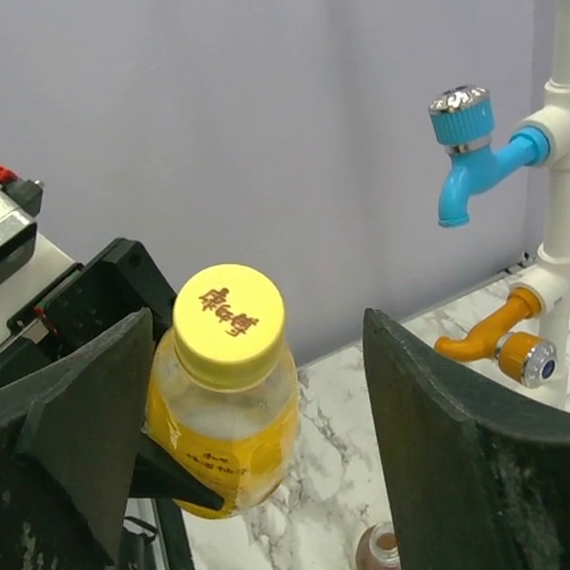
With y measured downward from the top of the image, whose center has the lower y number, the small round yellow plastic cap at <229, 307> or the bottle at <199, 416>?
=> the small round yellow plastic cap
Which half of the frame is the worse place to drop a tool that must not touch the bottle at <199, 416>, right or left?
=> left
